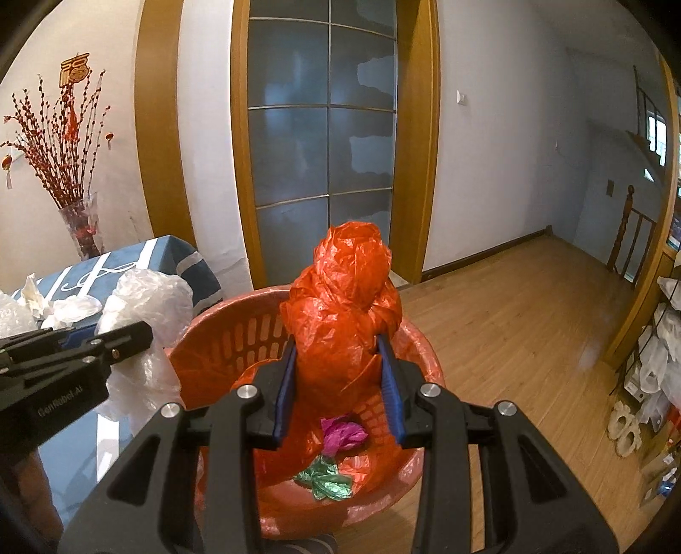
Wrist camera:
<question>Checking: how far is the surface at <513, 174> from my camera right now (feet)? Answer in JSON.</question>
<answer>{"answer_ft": 5.7}</answer>
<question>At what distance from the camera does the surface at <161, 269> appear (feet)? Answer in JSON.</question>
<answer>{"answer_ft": 1.2}</answer>
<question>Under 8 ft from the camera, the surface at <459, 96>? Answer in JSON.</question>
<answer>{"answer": true}</answer>
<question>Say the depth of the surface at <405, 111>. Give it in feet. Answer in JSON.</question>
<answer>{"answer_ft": 4.1}</answer>
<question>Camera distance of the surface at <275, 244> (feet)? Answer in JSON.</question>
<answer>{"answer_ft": 4.7}</answer>
